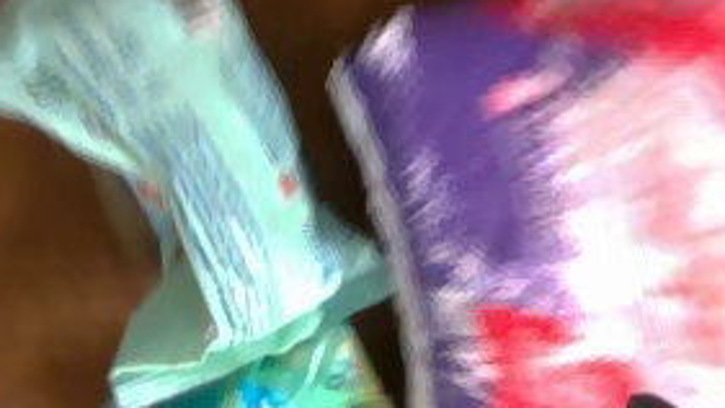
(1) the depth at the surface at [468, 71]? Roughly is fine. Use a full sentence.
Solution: From the viewpoint of this photo, the surface at [468, 71] is 19 centimetres away.
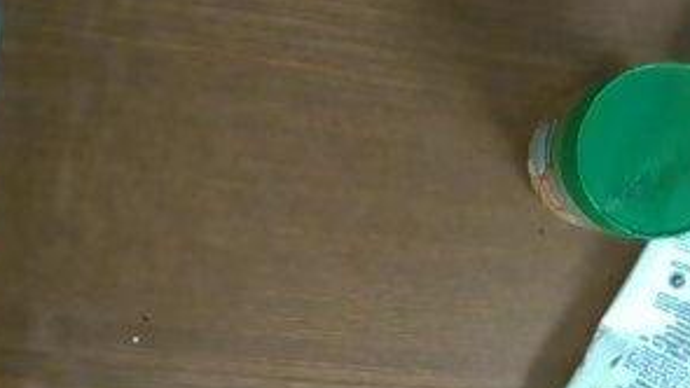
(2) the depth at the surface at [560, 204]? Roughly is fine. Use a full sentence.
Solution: From the viewpoint of this photo, the surface at [560, 204] is 34 centimetres away.
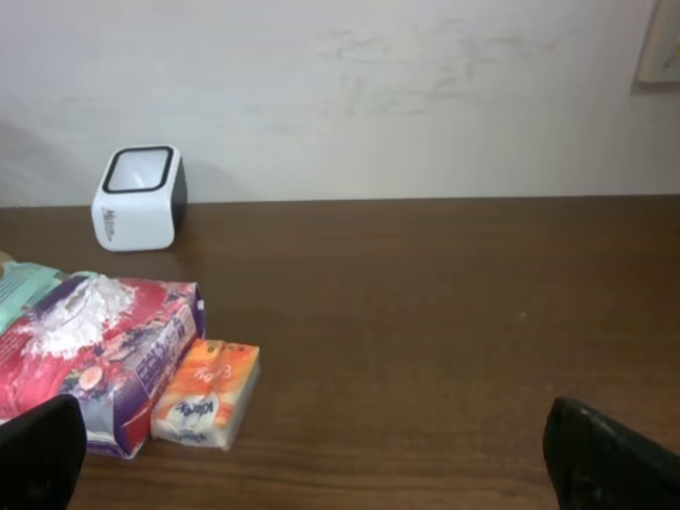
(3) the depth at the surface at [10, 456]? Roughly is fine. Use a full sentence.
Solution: From the viewpoint of this photo, the surface at [10, 456] is 7 centimetres away.
